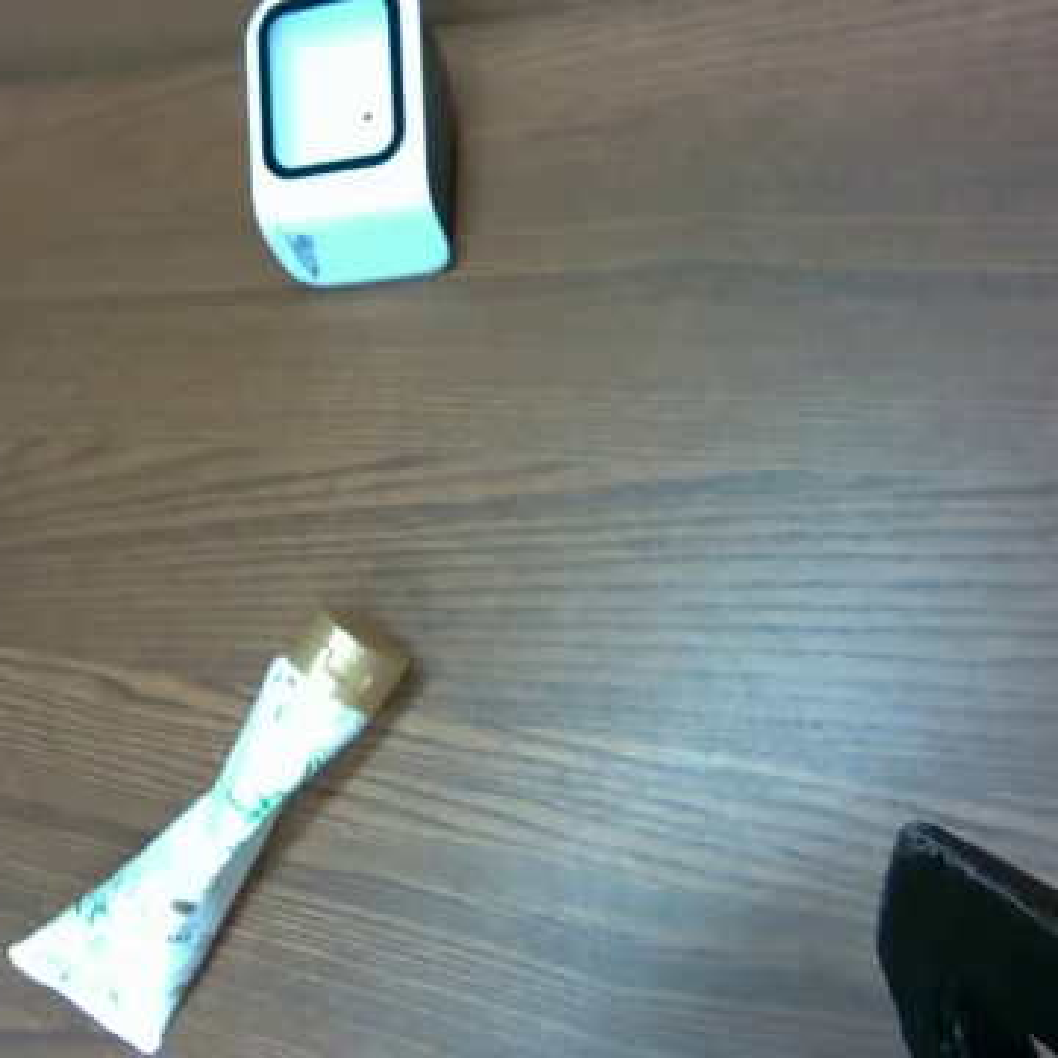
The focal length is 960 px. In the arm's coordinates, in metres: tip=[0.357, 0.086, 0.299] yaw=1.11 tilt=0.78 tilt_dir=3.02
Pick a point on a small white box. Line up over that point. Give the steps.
Small white box: at (348, 86)
Going straight down, the gripper lands at: (660, 830)
Offset right in the image ~ -0.114 m
Offset up in the image ~ 0.328 m
Image right, in the arm's axes = (cos(yaw), sin(yaw)) = (cos(1.11), sin(1.11)) = (0.445, 0.896)
Image up, in the arm's axes = (-sin(yaw), cos(yaw)) = (-0.896, 0.445)
Move = offset right * image right + offset up * image up = -0.114 * (0.445, 0.896) + 0.328 * (-0.896, 0.445) = (-0.345, 0.044) m
New position = tip + move = (0.357, 0.086) + (-0.345, 0.044) = (0.012, 0.130) m
Length of the move = sqrt((-0.345)**2 + 0.044**2) = 0.348 m
Lined up to begin with (within 0.02 m)? 0.348 >= 0.02, so no
